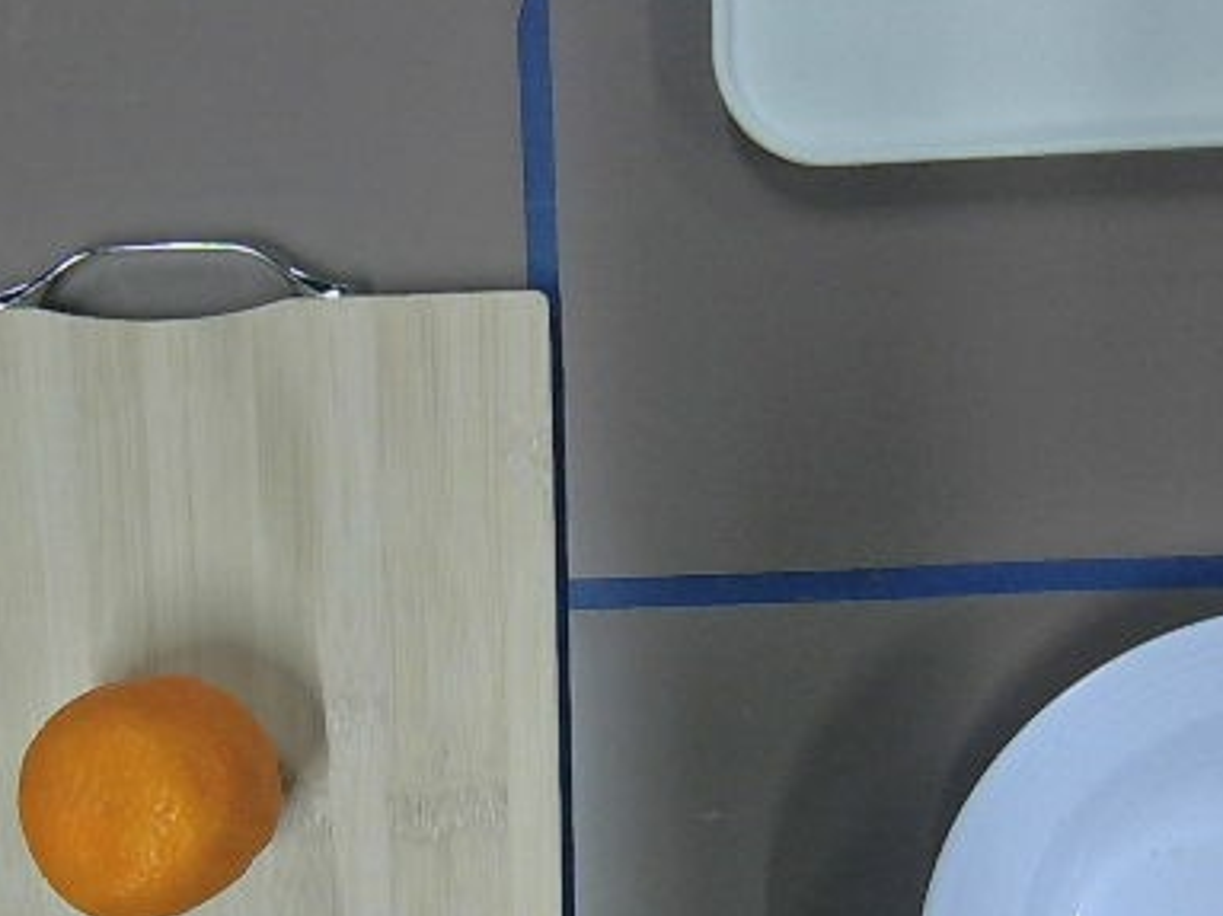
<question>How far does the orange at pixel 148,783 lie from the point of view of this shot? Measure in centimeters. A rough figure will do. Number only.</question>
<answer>42</answer>
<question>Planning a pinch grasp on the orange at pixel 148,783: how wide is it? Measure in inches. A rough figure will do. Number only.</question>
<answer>3</answer>
